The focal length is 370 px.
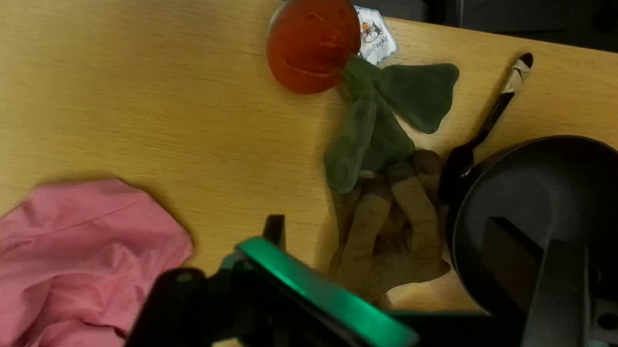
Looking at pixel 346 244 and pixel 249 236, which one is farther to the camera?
pixel 249 236

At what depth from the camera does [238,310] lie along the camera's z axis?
0.360 feet

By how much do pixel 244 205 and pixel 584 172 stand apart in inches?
12.54

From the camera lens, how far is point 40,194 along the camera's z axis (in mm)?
348

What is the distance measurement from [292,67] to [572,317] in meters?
0.26

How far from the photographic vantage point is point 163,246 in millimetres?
361

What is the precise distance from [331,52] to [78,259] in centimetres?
29.8

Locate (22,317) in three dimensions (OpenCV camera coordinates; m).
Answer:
(-0.265, 0.134, 0.347)

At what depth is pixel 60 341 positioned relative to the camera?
14.54 inches

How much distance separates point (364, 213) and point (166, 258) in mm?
196

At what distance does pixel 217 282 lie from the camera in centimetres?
10.9

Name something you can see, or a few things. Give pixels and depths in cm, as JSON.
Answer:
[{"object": "black bowl", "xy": [557, 200], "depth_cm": 36.5}, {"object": "pink cloth", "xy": [91, 256], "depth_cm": 35.4}]

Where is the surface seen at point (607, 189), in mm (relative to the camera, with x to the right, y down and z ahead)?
(273, 15, 335)

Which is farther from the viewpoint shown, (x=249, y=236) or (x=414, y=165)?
(x=249, y=236)

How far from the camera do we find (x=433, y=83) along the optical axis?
0.34 m

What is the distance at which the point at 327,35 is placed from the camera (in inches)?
11.46

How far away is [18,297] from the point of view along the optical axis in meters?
0.34
